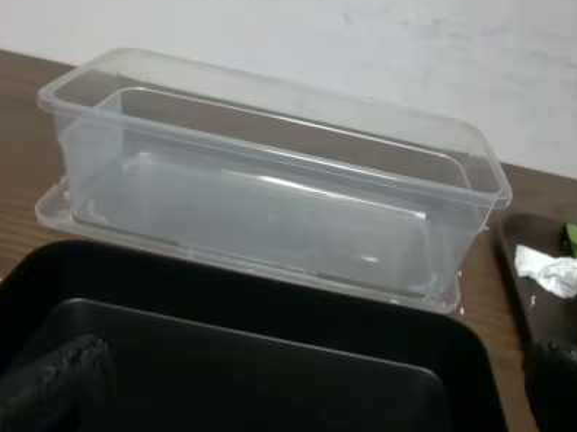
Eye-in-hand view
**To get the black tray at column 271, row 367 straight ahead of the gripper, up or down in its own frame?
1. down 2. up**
1. down

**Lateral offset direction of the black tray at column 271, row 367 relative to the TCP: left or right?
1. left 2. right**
1. left

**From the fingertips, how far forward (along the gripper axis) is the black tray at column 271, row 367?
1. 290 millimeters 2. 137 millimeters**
2. 137 millimeters

